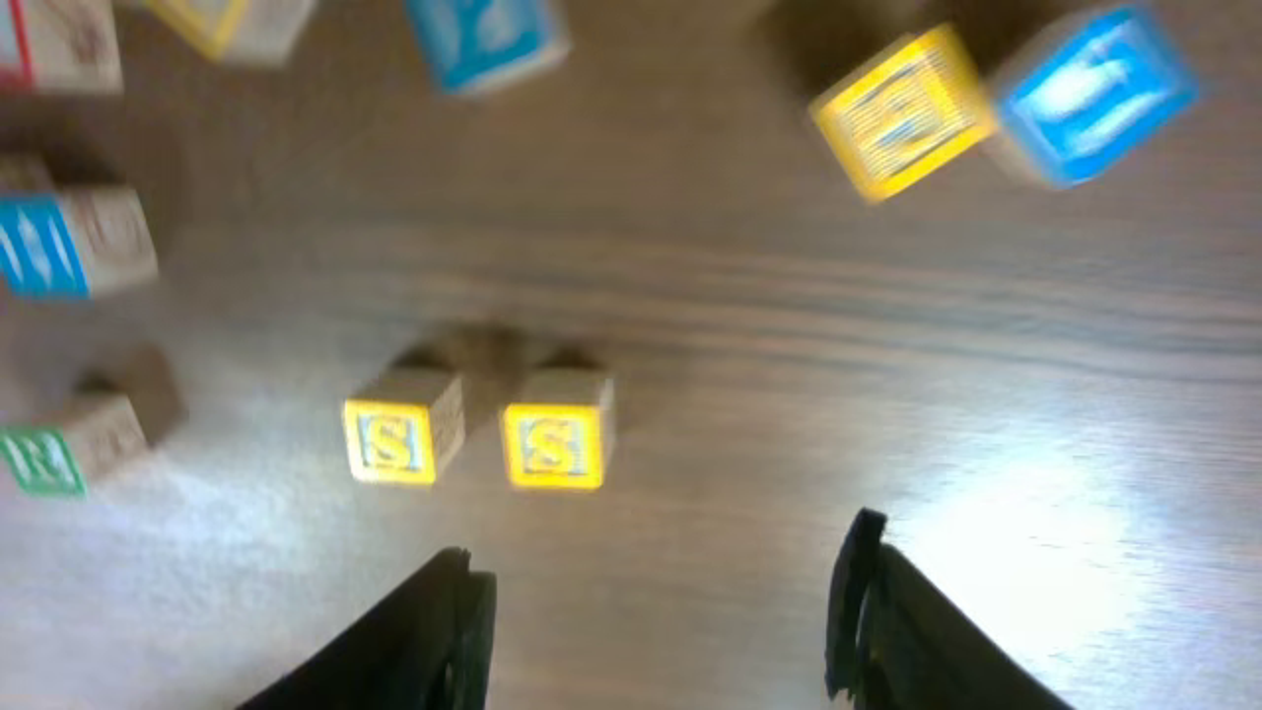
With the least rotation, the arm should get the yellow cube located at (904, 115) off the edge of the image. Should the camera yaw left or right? Left.
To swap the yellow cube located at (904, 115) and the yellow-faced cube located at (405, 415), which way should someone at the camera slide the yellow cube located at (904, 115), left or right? Left.
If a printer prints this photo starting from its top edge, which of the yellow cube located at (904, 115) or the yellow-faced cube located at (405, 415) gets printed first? The yellow cube.
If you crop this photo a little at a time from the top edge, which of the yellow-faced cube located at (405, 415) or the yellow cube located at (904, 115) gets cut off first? The yellow cube.
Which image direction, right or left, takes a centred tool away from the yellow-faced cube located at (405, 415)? Right.
